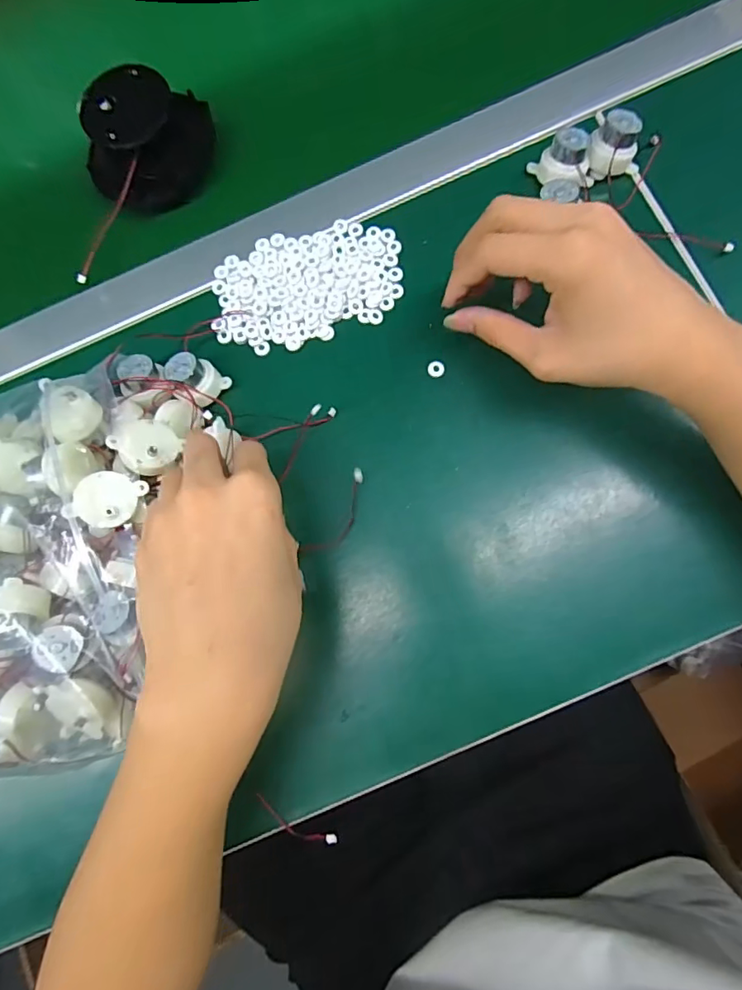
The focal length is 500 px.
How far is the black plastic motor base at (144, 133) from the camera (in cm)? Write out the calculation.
Opposite edges: (142, 64), (142, 216)
Physical span ≈ 10.8 cm
Span in the image = 216 − 64 = 152 px
Depth = focal length × physical span ÷ span in the image = 500 × 10.8 ÷ 152 = 35.5 cm
